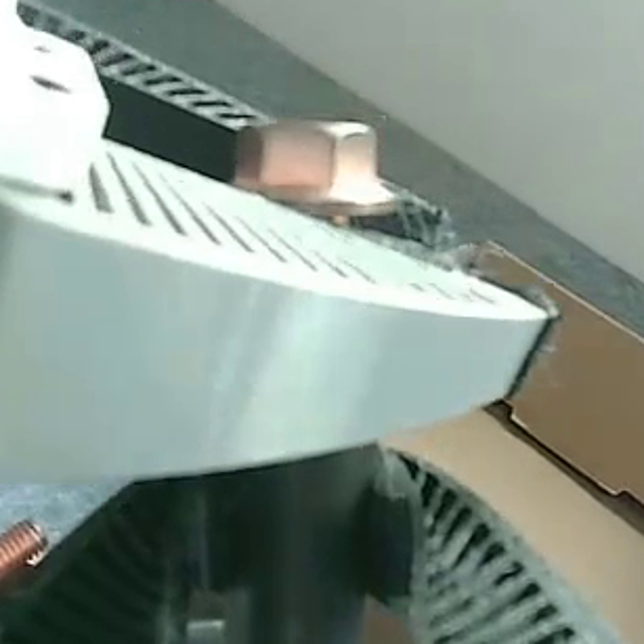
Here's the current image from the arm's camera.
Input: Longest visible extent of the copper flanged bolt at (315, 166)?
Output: about 1.6 cm
